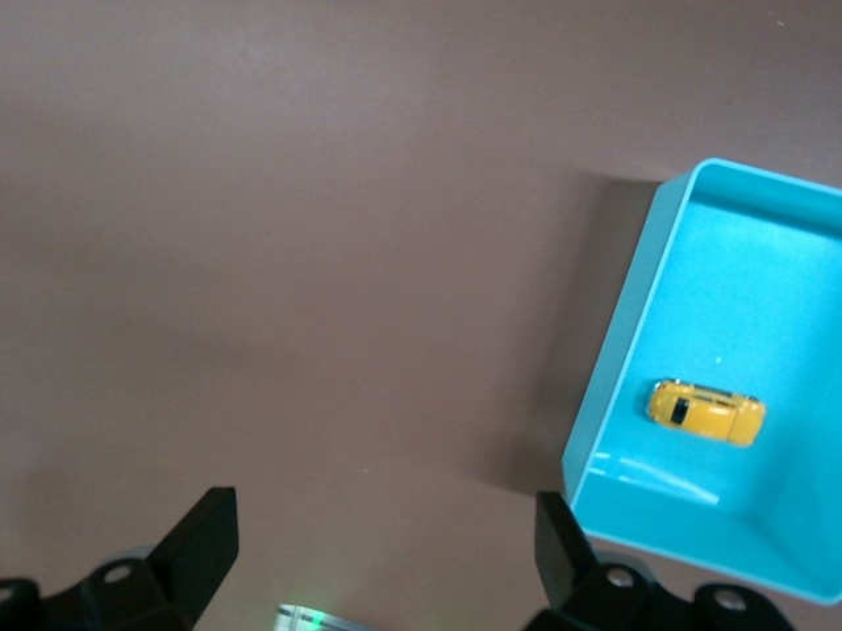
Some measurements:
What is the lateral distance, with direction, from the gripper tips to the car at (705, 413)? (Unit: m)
0.279m right.
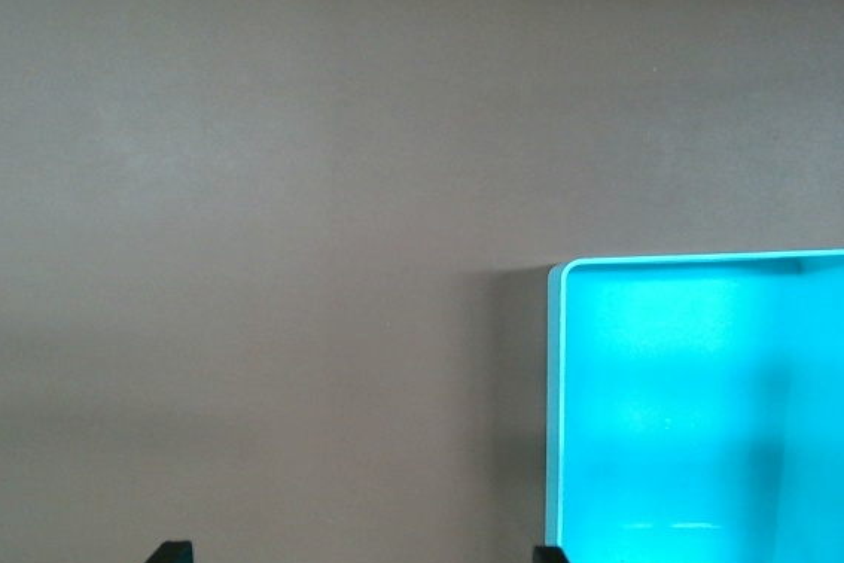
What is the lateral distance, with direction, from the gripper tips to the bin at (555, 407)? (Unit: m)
0.131m right.
